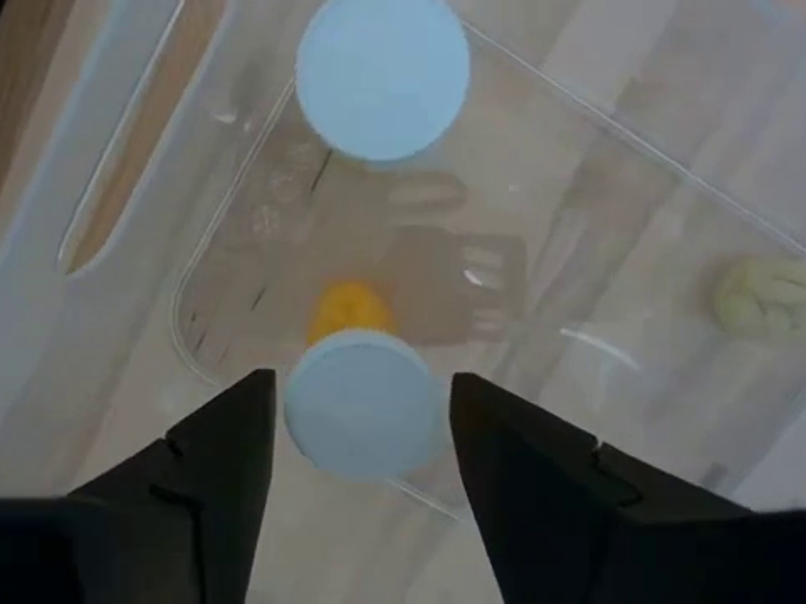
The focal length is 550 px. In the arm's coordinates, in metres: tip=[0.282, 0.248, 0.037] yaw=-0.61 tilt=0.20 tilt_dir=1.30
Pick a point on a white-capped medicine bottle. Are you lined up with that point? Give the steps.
White-capped medicine bottle: at (363, 403)
Where the gripper would land: (374, 401)
Gap right in the image: about -0.002 m
Gap up in the image: about 0.007 m
Image right, in the arm's axes = (cos(yaw), sin(yaw)) = (cos(-0.61), sin(-0.61)) = (0.820, -0.573)
Image up, in the arm's axes = (-sin(yaw), cos(yaw)) = (0.573, 0.820)
Move = gap right * image right + gap up * image up = -0.002 * (0.820, -0.573) + 0.007 * (0.573, 0.820) = (0.002, 0.007) m
New position = tip + move = (0.282, 0.248) + (0.002, 0.007) = (0.284, 0.255) m
Distance to move = sqrt(0.002^2 + 0.007^2) = 0.007 m
Lined up (within 0.02 m)? 0.007 < 0.02, so yes
